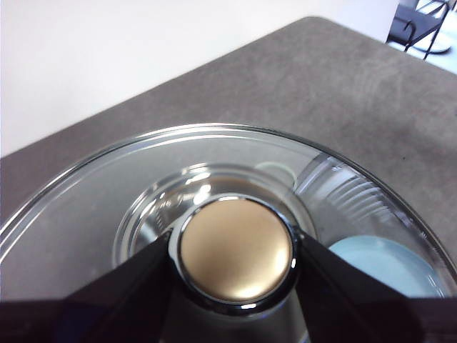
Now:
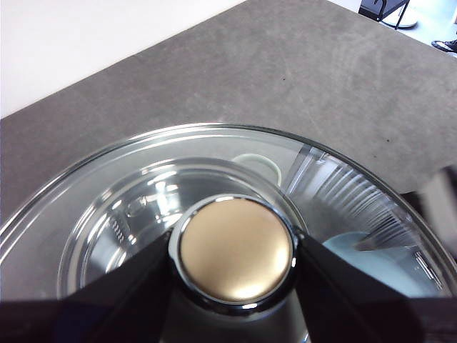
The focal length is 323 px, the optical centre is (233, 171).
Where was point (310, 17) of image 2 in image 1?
[336, 45]
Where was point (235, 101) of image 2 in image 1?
[262, 119]
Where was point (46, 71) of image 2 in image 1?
[102, 90]
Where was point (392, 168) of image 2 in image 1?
[406, 183]
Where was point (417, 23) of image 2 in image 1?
[450, 48]
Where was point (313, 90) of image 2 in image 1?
[334, 111]
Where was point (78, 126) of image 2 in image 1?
[126, 137]
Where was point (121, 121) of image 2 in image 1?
hidden
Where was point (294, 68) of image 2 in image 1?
[318, 91]
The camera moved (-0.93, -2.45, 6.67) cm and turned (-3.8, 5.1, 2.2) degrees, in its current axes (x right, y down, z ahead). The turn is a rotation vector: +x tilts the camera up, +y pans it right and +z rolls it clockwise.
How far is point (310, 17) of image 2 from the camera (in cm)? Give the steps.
In image 1: (336, 45)
Lens distortion: small
With the camera's turn undone = (336, 45) rotated by (3.8, -5.1, -2.2) degrees = (302, 20)
Disparity in x = 302 − 310 = -8 px, too small to triangulate
Estimated depth ≈ 85.9 cm
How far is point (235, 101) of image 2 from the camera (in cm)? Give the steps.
In image 1: (262, 119)
Lens distortion: small
With the camera's turn undone = (262, 119) rotated by (3.8, -5.1, -2.2) degrees = (231, 96)
Disparity in y = 96 − 101 = -5 px, too small to triangulate
Estimated depth ≈ 65.1 cm
